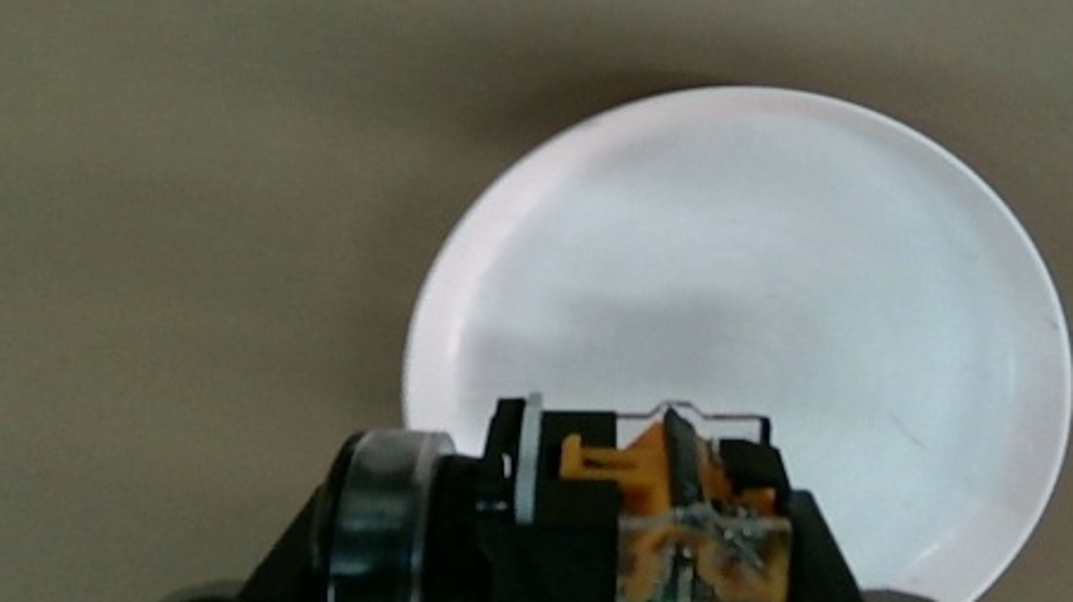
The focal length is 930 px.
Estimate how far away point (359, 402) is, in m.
0.282
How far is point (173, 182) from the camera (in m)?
0.267
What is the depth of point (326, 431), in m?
0.285
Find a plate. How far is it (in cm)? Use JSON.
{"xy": [775, 254], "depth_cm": 26.2}
